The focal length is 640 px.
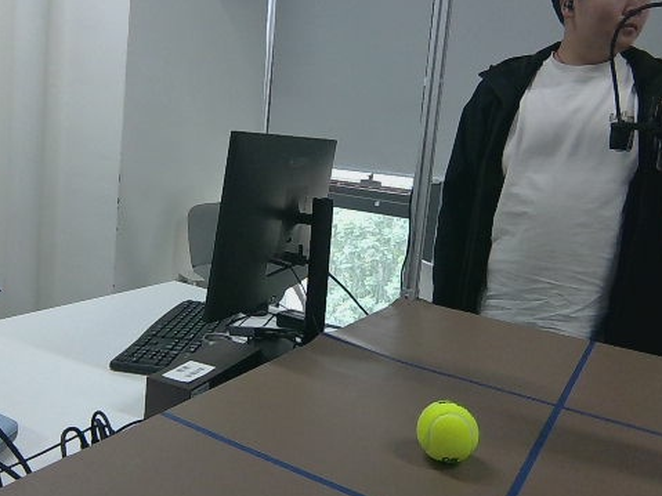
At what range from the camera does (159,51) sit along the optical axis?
7.723ft

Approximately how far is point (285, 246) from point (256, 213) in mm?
165

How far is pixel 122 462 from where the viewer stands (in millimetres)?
665

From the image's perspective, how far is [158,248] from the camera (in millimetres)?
2503

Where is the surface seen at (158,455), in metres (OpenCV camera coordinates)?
(-0.184, 0.220, 0.685)

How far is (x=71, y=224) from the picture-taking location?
94.04 inches

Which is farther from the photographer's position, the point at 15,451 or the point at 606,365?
the point at 606,365

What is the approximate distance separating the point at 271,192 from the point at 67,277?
5.114 feet

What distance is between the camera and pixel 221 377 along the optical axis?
1.03 m

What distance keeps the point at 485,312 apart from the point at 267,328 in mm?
541

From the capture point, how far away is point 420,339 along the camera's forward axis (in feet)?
3.88

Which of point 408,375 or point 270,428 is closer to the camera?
point 270,428

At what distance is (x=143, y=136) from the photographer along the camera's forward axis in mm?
2350

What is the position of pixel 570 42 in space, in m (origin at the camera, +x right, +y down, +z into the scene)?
(0.525, -0.453, 1.415)

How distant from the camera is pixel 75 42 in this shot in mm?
2277

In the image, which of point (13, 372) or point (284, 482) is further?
point (13, 372)

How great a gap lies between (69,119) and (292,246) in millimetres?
1439

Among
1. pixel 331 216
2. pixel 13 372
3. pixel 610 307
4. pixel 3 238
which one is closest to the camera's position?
pixel 13 372

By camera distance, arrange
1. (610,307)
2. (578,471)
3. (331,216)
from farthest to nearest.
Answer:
1. (610,307)
2. (331,216)
3. (578,471)

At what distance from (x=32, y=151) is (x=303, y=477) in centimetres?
211.0

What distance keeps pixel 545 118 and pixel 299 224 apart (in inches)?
23.24

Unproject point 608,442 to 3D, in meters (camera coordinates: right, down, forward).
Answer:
(0.356, 0.250, 0.849)

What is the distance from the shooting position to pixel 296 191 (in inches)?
50.31
